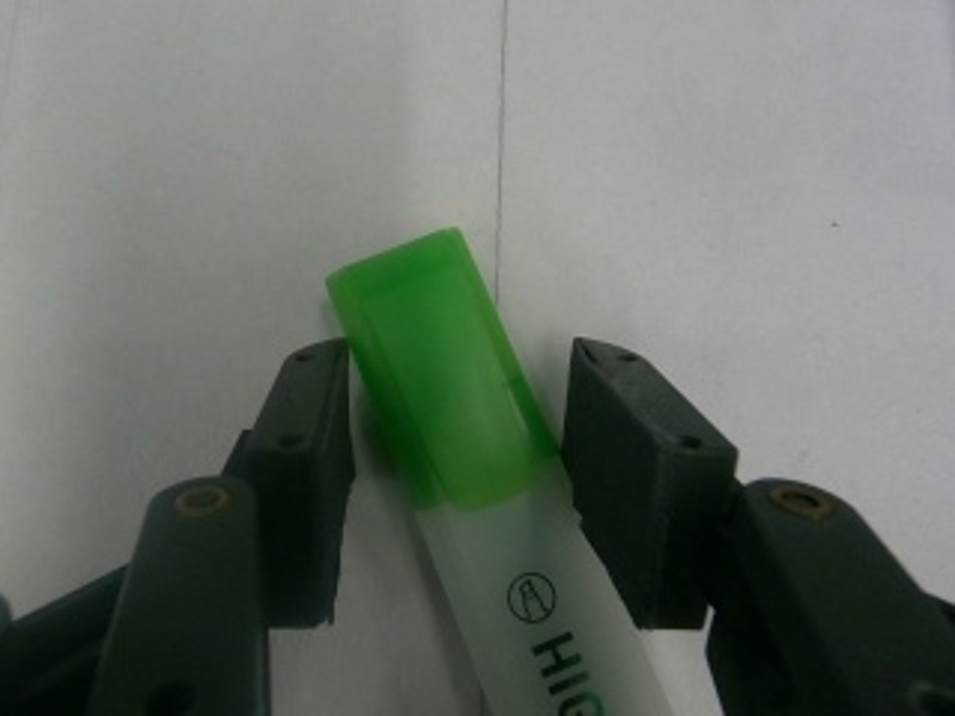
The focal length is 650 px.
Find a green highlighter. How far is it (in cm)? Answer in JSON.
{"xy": [550, 633], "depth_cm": 9.0}
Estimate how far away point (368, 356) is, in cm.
9.9
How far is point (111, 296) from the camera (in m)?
0.112
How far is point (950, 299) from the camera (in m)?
0.112
